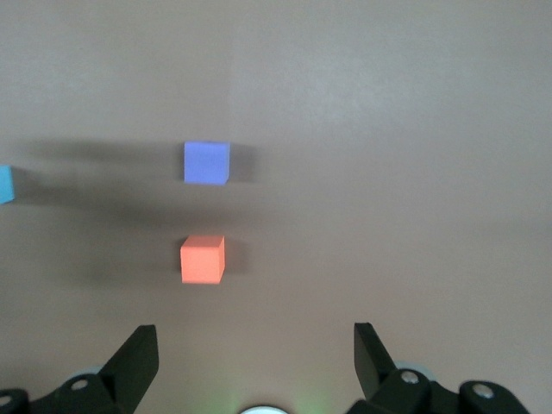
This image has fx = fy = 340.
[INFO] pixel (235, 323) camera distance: 644 millimetres
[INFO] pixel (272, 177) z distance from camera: 567 millimetres
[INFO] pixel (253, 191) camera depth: 573 millimetres
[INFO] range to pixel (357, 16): 499 millimetres
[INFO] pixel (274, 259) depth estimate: 607 millimetres
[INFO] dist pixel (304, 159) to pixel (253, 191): 101 millimetres
